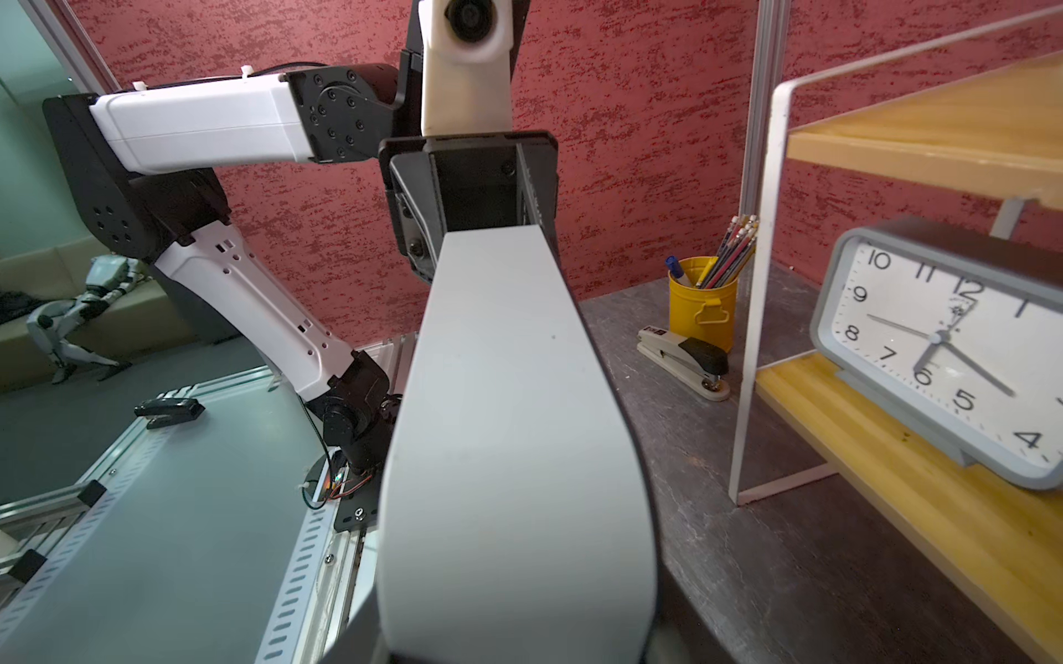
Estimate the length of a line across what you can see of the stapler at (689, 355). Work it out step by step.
Physical span ≈ 6.4 cm
Opposite edges: (675, 376), (700, 340)
Apparent span = √((700 - 675)² + (376 - 340)²) = 44 px
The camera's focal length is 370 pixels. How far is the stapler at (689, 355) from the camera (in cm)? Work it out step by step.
Distance = focal length · physical span / apparent span = 370 · 6.4 / 44 = 53.8 cm
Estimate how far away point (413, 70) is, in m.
0.263
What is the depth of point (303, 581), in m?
0.414
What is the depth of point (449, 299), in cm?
10.0
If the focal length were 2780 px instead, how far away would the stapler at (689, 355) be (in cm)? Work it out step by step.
Distance = focal length · physical span / apparent span = 2780 · 6.4 / 44 = 404.4 cm
